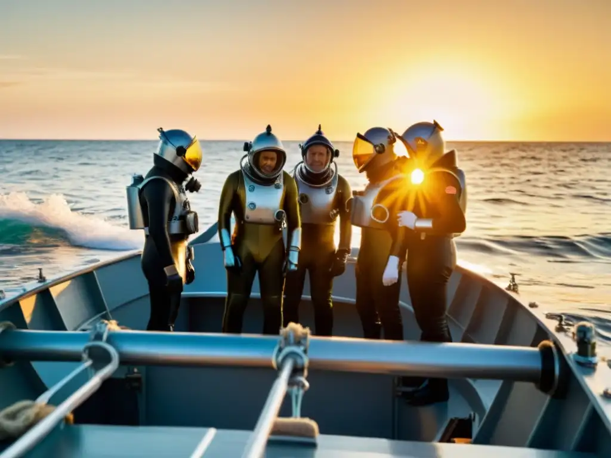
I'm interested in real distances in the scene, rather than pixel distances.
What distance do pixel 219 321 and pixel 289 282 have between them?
4.84 feet

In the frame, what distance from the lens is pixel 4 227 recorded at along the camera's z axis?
69.3 ft

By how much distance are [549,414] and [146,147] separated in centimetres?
7849

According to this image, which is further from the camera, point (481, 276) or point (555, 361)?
point (481, 276)

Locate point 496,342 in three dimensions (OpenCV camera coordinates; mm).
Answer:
(1196, 710, 3594)

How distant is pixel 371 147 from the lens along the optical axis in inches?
152

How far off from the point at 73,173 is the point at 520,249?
102 ft

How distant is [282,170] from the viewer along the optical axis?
3.88 metres

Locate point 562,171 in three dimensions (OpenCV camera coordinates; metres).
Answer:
(19.50, -4.37, 43.47)

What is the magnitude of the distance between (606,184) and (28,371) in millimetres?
35520

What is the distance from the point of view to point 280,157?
3.82 meters

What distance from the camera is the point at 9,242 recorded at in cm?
1922

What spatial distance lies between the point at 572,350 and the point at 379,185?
197cm

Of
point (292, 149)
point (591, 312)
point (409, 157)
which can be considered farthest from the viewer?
point (292, 149)

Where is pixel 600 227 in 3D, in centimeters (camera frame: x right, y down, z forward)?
(1042, -5, 2022)

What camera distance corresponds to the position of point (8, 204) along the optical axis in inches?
950

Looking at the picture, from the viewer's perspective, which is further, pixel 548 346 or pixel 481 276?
pixel 481 276

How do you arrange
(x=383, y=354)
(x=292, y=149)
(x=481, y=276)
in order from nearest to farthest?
(x=383, y=354)
(x=481, y=276)
(x=292, y=149)

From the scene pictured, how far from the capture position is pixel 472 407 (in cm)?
336

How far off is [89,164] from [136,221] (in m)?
46.4

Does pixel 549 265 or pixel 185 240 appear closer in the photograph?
pixel 185 240

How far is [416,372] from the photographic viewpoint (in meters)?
1.96

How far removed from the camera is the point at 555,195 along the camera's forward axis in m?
29.5
